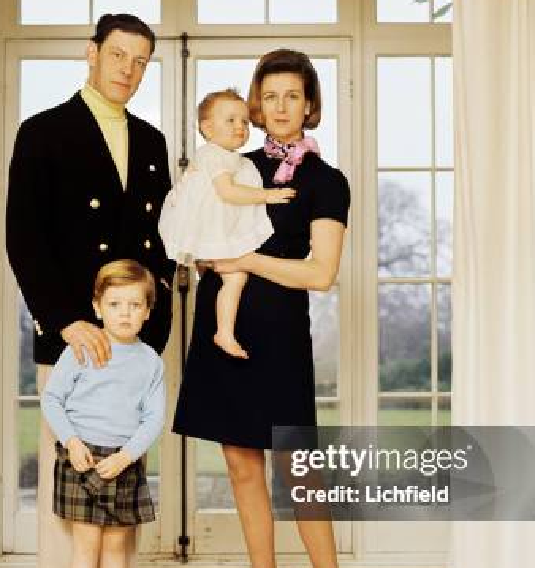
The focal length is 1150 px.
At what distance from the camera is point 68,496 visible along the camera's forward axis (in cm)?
306

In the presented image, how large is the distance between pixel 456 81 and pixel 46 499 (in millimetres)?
1673

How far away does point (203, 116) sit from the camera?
3.23m

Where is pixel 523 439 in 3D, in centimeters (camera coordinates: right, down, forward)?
(72, 44, 327)

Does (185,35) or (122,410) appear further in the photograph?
(185,35)

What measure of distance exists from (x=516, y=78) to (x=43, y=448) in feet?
5.64

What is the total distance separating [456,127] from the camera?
3334 millimetres

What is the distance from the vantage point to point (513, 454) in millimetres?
3260

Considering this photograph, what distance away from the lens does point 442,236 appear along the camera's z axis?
14.9ft

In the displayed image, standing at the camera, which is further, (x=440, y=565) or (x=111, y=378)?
(x=440, y=565)

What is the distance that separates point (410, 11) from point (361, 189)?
0.74 metres

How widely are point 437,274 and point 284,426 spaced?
1499mm

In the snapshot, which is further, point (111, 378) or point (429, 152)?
point (429, 152)

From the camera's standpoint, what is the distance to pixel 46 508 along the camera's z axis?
3.22 meters

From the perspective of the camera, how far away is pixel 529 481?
3.25m

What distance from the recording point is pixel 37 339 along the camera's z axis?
3212 mm

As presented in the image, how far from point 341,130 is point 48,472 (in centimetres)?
191

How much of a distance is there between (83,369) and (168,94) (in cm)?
170

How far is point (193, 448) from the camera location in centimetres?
439

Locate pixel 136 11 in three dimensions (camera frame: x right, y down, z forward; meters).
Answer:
(-0.51, -1.07, 4.53)

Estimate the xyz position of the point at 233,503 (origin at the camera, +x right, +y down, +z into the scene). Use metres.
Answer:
(-0.13, 0.87, 4.50)
